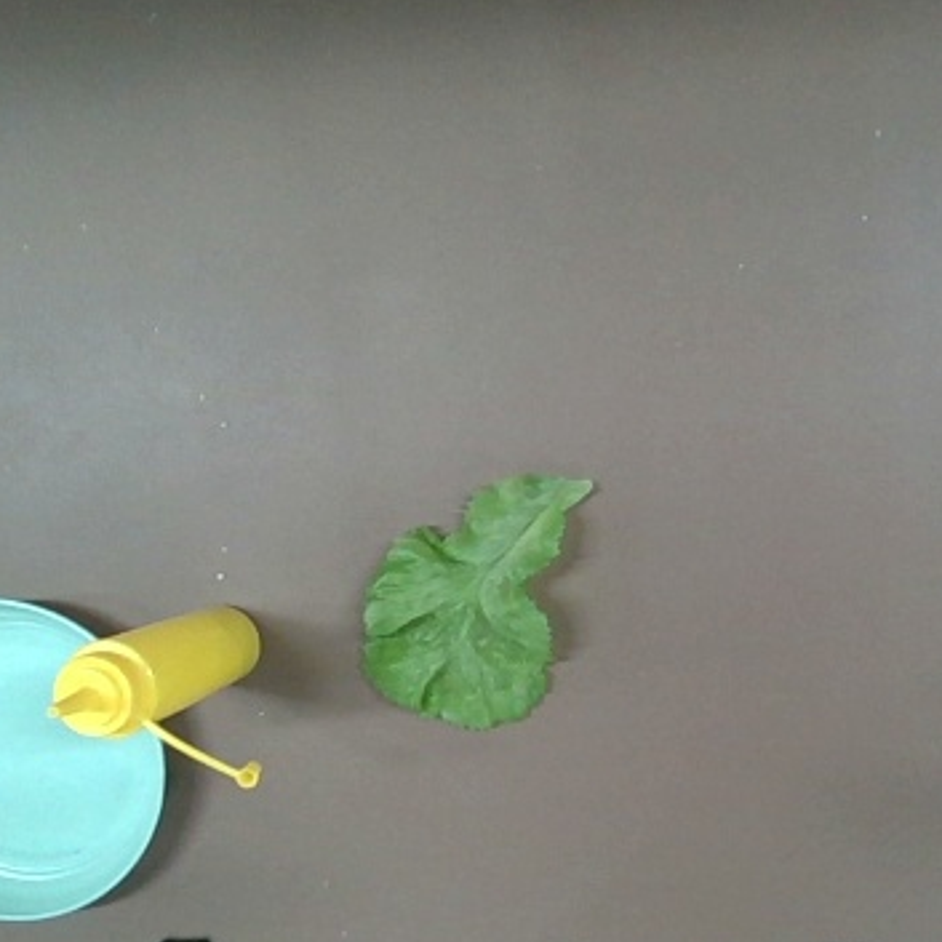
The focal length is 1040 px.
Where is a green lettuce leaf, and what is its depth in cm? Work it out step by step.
Position in the image: (457, 636)
Opposite edges: (439, 715), (491, 486)
Size in pixels = √((491 - 439)² + (715 - 486)²) = 235 px
Physical size ≈ 13.8 cm
Distance = focal length · physical size / size in pixels = 1040 · 13.8 / 235 = 61.1 cm
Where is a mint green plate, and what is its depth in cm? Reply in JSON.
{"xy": [12, 815], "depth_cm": 63.5}
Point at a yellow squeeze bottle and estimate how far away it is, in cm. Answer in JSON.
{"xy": [142, 676], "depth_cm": 48.0}
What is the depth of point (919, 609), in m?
0.595
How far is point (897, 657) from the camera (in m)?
0.599
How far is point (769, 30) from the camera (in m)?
0.561
